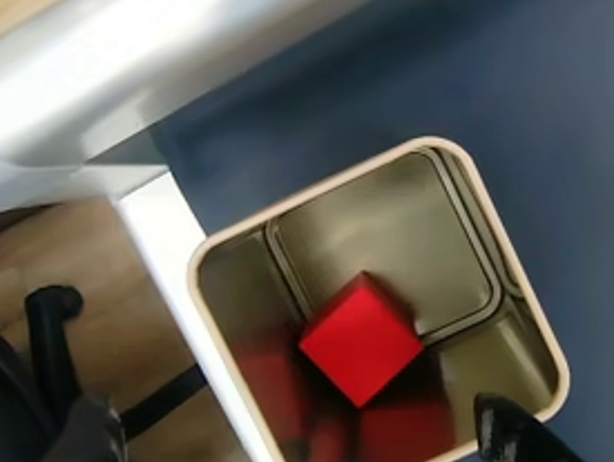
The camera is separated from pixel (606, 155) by 178 millimetres.
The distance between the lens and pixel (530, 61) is 172 millimetres.
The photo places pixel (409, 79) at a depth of 177 millimetres.
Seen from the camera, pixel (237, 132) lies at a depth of 190 millimetres.
